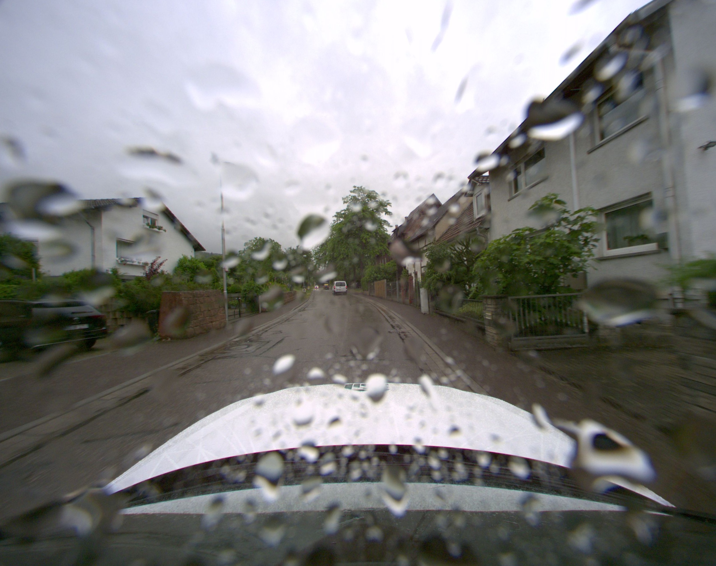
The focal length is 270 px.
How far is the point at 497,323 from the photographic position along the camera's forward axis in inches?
211

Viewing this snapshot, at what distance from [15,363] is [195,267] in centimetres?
1711

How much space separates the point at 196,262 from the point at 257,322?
47.5ft

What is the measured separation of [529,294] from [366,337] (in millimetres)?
3948

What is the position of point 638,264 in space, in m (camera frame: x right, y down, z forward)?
(5.72, -0.34, 5.57)

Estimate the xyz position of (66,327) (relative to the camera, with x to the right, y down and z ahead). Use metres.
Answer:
(-7.24, 1.12, 6.54)

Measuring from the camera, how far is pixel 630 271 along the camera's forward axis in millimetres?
5736

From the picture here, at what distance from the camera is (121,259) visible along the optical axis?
16.4 metres

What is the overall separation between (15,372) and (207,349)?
3165 millimetres

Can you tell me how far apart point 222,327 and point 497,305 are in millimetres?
9386

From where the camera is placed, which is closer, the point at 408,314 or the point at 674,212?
the point at 674,212

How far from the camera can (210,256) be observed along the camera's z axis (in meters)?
27.6

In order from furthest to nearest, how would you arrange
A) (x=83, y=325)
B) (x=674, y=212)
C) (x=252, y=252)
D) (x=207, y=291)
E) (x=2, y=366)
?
(x=252, y=252) → (x=207, y=291) → (x=83, y=325) → (x=2, y=366) → (x=674, y=212)

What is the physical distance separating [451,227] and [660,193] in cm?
1273

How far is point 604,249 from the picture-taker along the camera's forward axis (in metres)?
6.47

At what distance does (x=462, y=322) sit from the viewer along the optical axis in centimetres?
741

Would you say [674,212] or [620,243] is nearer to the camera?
[674,212]

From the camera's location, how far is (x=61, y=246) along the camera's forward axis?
15.4 meters

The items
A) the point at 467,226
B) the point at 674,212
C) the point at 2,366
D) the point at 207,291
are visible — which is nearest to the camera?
the point at 674,212

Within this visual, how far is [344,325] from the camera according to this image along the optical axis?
9258 millimetres

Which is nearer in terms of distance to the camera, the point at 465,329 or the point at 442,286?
the point at 465,329

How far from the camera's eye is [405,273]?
2528 centimetres

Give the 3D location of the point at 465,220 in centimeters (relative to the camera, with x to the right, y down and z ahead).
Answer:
(582, -341, 1524)
